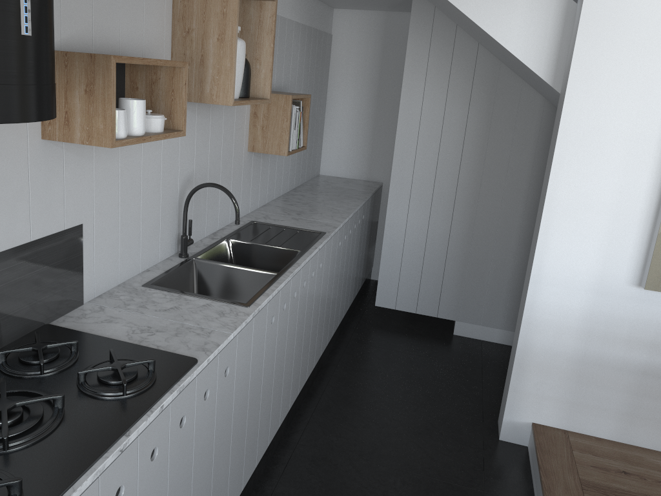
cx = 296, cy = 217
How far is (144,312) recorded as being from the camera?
6.60ft

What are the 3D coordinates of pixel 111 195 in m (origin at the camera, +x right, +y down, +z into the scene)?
(-0.69, -0.08, 2.10)

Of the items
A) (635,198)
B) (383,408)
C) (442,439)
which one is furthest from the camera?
(383,408)

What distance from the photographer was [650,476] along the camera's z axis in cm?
253

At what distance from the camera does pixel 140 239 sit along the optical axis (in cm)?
234

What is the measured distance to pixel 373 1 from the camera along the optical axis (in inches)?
163

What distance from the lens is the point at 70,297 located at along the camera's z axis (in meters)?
1.95

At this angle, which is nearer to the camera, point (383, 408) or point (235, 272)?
point (235, 272)

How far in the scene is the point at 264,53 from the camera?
2698mm

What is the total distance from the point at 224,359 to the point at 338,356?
193 cm

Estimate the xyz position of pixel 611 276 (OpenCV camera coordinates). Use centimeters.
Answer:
(144, 27, 262)

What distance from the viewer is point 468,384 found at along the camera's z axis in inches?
136

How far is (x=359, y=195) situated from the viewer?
14.2 feet

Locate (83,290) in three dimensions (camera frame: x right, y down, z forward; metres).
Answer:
(-0.76, 0.26, 2.02)

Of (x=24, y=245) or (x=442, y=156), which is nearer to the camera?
(x=24, y=245)

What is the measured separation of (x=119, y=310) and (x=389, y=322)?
2.65m

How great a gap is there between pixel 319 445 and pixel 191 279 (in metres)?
1.04

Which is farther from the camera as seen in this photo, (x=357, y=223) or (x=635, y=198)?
(x=357, y=223)

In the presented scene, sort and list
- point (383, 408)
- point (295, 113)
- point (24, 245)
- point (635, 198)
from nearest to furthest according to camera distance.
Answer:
1. point (24, 245)
2. point (635, 198)
3. point (383, 408)
4. point (295, 113)

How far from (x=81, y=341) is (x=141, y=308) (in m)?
0.31

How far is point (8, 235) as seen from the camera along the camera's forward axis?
1.65 metres

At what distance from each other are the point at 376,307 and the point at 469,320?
75 cm

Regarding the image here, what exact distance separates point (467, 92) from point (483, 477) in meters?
2.33
